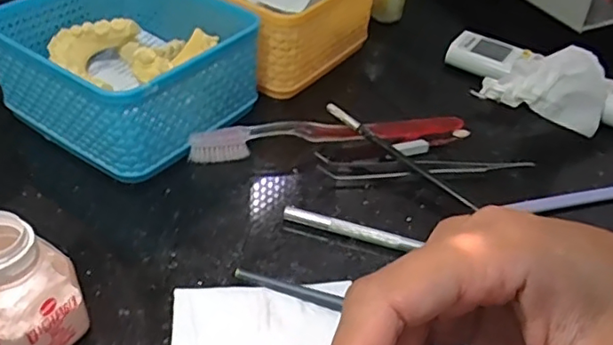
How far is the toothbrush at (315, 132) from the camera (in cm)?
38.2
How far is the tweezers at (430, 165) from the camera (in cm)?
37.3
